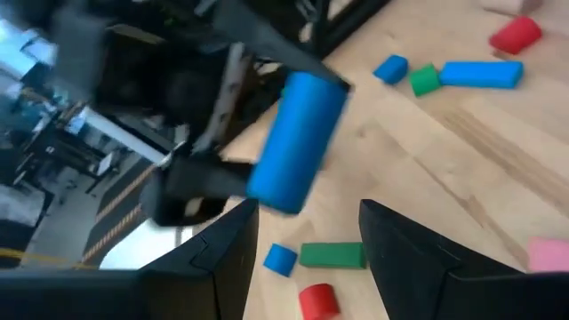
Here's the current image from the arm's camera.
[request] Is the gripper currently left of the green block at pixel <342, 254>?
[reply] yep
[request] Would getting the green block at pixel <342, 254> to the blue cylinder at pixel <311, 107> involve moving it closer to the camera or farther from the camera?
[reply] closer
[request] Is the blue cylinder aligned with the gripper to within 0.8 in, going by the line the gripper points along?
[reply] nope
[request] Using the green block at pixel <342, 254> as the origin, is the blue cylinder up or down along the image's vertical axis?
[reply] up
